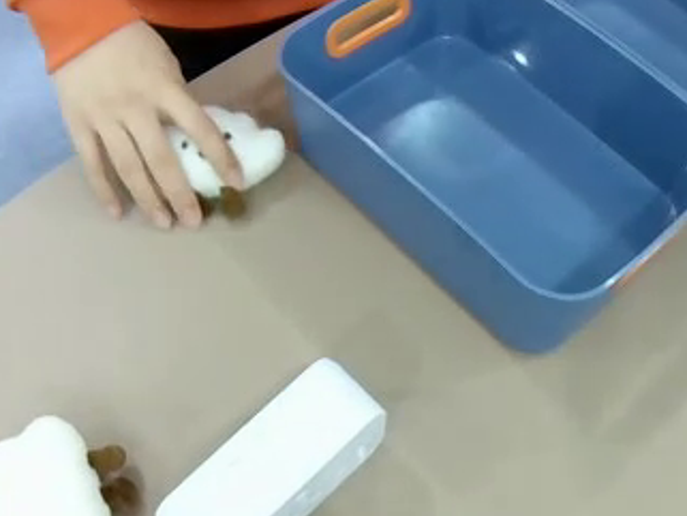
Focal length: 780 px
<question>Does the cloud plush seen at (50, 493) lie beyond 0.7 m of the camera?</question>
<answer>No</answer>
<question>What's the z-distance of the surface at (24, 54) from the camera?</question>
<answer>Approx. 1.981 m</answer>
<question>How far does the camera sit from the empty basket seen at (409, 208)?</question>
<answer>Approx. 0.489 m</answer>
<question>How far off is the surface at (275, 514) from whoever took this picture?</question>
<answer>Approx. 0.393 m</answer>
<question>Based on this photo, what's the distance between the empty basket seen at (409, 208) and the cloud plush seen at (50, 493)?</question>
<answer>Approx. 0.280 m</answer>
